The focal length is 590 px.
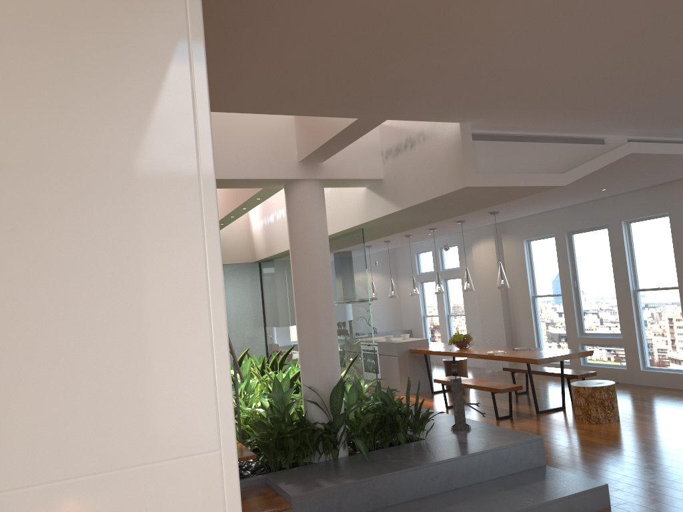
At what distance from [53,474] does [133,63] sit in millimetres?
755

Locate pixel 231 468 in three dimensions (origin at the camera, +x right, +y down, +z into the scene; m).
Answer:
(-0.21, 0.40, 1.13)

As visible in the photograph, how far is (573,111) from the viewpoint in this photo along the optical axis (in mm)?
4000

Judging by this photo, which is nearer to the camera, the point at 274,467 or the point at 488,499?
the point at 488,499

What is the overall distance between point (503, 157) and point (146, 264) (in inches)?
143

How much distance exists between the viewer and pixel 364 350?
19.3ft

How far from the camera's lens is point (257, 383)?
6515 mm

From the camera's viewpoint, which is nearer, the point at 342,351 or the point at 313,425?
the point at 313,425

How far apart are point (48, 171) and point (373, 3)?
1603mm

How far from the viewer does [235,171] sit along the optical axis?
450 cm

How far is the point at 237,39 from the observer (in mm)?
2460

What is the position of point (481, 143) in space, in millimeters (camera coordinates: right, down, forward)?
(1001, -805, 4236)

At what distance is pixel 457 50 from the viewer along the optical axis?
279 cm

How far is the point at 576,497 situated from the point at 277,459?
2260mm

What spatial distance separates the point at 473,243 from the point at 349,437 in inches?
291

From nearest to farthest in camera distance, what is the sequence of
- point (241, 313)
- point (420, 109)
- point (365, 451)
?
point (420, 109)
point (365, 451)
point (241, 313)

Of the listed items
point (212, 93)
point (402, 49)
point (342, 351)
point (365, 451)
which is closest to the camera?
point (402, 49)

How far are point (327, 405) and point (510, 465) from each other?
146cm

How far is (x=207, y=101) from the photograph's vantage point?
118 centimetres

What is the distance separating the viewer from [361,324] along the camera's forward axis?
19.4 feet

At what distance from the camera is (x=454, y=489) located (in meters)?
4.26

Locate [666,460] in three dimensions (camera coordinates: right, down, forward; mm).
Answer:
(2721, 1711, 4950)

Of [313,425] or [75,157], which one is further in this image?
[313,425]
